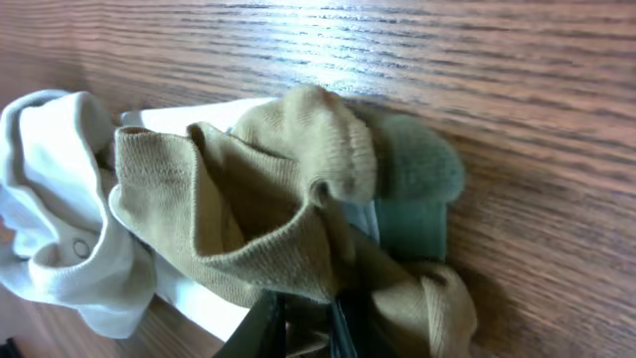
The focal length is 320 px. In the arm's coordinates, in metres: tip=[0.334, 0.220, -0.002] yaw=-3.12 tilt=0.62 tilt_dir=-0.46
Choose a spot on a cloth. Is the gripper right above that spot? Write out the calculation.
Cloth: at (86, 268)
Going straight down, the gripper lands at: (314, 296)
Offset right in the picture ≈ -0.087 m
Offset up in the picture ≈ -0.004 m
Picture right, in the arm's axes = (cos(yaw), sin(yaw)) = (cos(-3.12), sin(-3.12)) = (-1.000, -0.022)
Picture up, in the arm's axes = (-sin(yaw), cos(yaw)) = (0.022, -1.000)
Move = offset right * picture right + offset up * picture up = -0.087 * (-1.000, -0.022) + (-0.004) * (0.022, -1.000) = (0.087, 0.006) m
New position = tip + move = (0.334, 0.220) + (0.087, 0.006) = (0.421, 0.226) m
Length of the move = sqrt(0.087^2 + 0.006^2) = 0.087 m
Lined up (within 0.02 m)? 0.087 >= 0.02, so no
